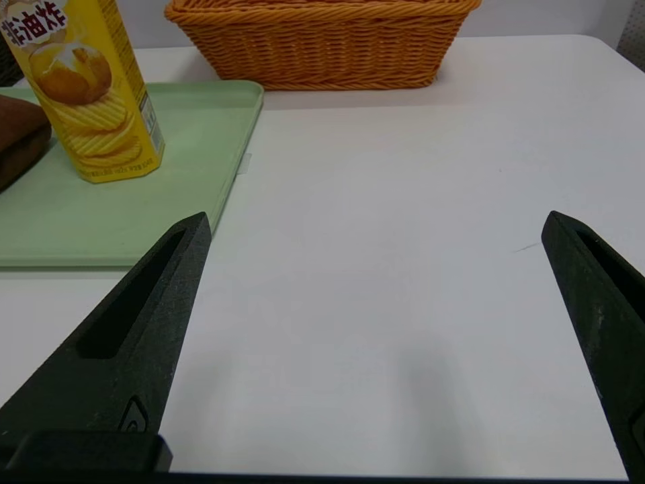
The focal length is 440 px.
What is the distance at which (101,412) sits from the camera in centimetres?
6.4

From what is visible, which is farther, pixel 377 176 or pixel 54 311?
pixel 377 176

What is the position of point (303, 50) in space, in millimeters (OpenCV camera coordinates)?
(-18, -183, 419)

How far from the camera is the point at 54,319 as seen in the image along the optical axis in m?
0.247

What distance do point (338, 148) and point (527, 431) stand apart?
0.256m

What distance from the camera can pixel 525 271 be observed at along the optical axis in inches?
9.84

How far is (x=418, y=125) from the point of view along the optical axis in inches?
15.31

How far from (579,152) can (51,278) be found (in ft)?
1.278

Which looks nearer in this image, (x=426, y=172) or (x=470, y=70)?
(x=426, y=172)

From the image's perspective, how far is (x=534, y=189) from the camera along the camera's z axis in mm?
307

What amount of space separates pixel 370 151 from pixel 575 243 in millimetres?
272

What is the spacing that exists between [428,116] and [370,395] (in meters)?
0.286

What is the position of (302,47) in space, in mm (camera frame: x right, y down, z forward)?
(-19, -185, 415)

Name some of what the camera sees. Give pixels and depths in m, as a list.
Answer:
- orange basket [320, 40]: 0.408 m
- snack box [82, 88]: 0.297 m
- tray [72, 221]: 0.314 m

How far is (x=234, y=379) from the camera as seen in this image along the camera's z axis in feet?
0.692

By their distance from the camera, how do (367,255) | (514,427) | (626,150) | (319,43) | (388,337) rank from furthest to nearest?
(319,43) > (626,150) > (367,255) > (388,337) > (514,427)

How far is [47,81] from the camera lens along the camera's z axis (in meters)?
0.292

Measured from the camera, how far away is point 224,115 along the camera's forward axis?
1.378 ft
